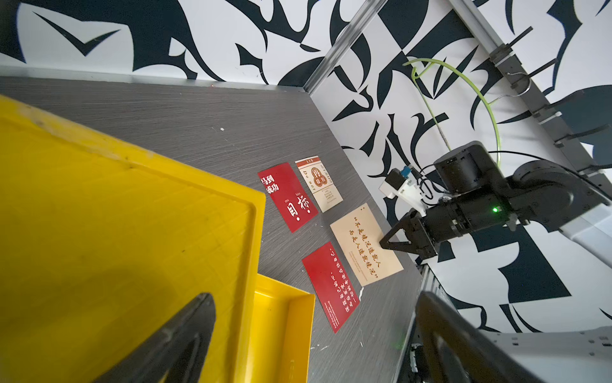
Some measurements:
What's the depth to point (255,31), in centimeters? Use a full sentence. Along the camera's viewing axis, point (255,31) is 49.4 cm out.
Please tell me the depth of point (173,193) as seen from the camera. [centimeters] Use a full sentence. The distance between the lens and point (173,193) is 12.3 cm.
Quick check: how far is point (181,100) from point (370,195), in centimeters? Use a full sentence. The direct distance between point (181,100) and point (370,195) works out to 59.0 cm.
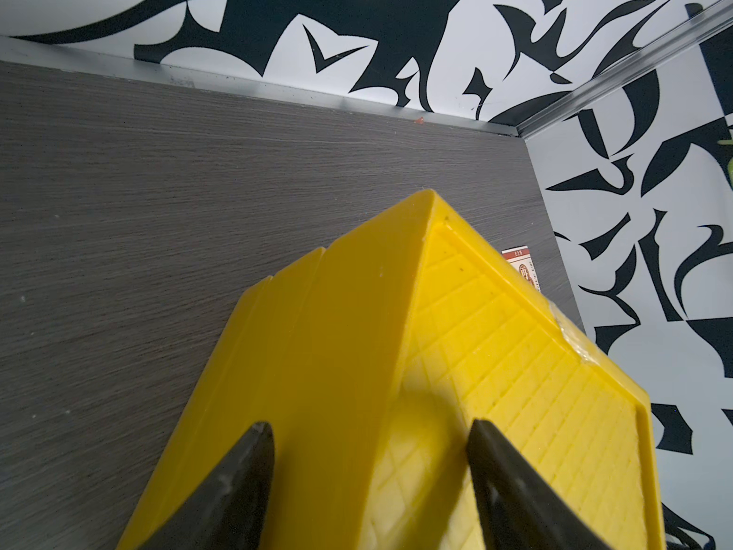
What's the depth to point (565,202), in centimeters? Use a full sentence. Along the camera's viewing axis, point (565,202) is 76.0 cm out.
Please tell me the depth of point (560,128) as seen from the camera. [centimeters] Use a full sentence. The distance between the lens and point (560,128) is 73.4 cm.
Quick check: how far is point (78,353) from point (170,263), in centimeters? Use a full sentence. The direct distance between point (78,353) and point (170,263) works out to 7.9 cm.
